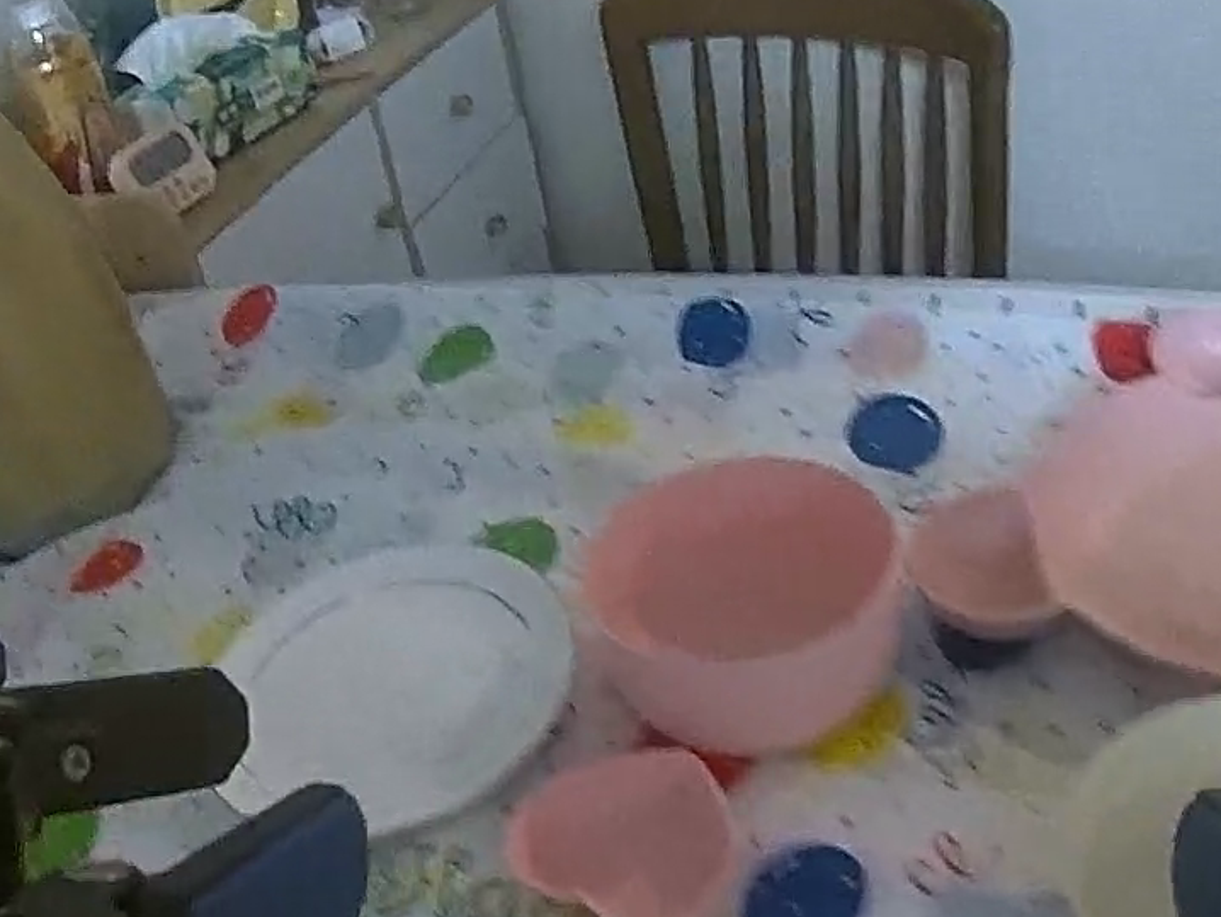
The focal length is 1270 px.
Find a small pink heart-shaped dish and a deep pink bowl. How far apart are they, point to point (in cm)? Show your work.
Small pink heart-shaped dish: at (618, 844), depth ≈ 39.2 cm
Deep pink bowl: at (742, 604), depth ≈ 46.9 cm
Offset in the image plane ≈ 8.1 cm
Depth offset = 46.9 − 39.2 = 7.7 cm
Total distance = √(offset in the image plane² + depth offset²) = √(8.1² + 7.7²) = 11.2 cm
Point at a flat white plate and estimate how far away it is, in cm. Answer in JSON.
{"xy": [397, 683], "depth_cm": 48.1}
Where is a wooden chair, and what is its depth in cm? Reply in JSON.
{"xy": [803, 111], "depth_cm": 128.4}
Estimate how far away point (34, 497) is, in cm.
56.7
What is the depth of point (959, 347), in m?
0.62
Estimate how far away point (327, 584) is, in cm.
52.8
